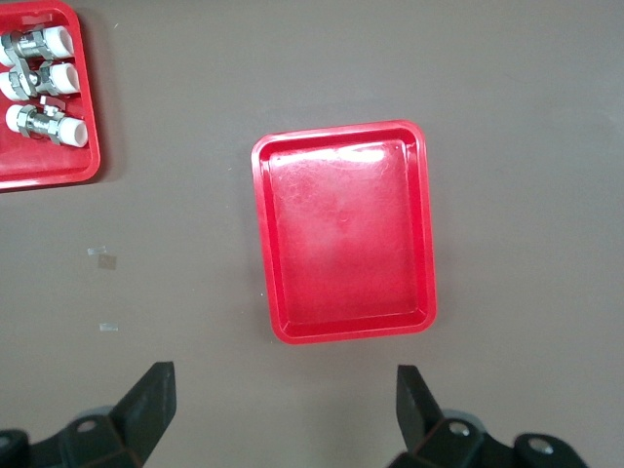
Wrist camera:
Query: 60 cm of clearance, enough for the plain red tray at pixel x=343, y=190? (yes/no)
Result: yes
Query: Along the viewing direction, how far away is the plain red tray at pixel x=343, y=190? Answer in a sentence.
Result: It's roughly 60.2 cm from the lens.
